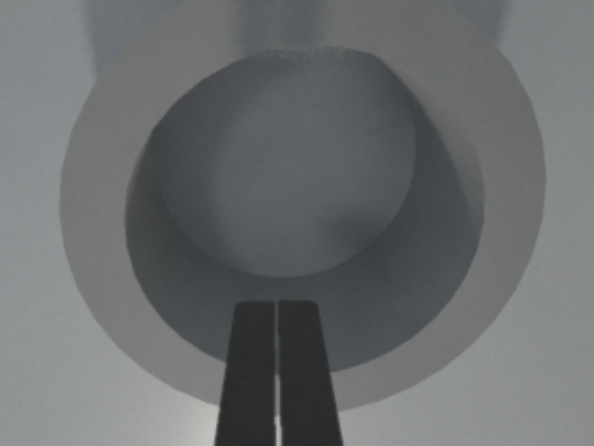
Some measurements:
Which one is more in the foreground, the point at [253, 52] or the point at [404, 261]? Use a full sentence.
Comparing how far the point at [253, 52] and the point at [404, 261] are from the camera, the nearer is the point at [253, 52].

The point at [248, 83] is how far from the camera? Use a full sentence.
The distance between the lens and the point at [248, 83] is 14.7 cm.

So how far is the point at [248, 83] from the point at [220, 271]? Use a full sentence.
The actual distance between the point at [248, 83] and the point at [220, 271] is close to 5.6 cm.

Verify: the point at [344, 364] has smaller depth from the camera than the point at [220, 271]. (yes/no)
Yes.

